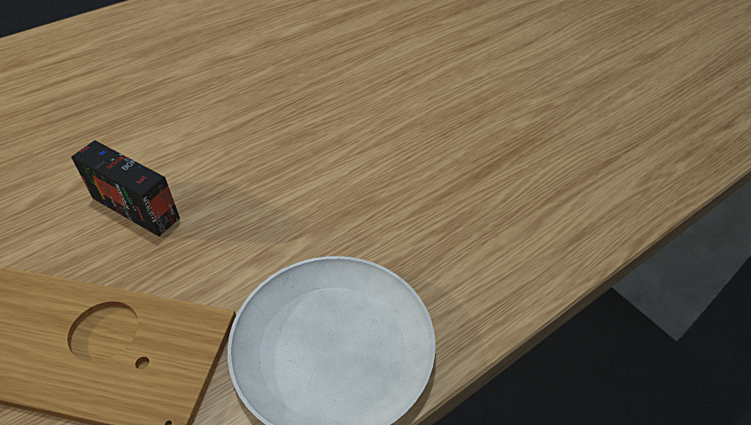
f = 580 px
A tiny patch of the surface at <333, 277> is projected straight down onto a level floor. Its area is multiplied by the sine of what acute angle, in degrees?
61
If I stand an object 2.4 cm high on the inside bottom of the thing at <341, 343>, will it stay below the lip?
No.
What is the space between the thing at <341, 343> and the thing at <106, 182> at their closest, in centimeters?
10.5
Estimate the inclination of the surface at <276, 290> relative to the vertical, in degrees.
55
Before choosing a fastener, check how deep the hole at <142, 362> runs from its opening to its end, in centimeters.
0.6
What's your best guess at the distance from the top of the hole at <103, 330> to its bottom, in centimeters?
0.7
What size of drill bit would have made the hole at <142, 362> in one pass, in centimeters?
0.9
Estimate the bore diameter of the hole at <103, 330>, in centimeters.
4.7
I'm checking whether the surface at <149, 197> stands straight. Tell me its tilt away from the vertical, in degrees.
0
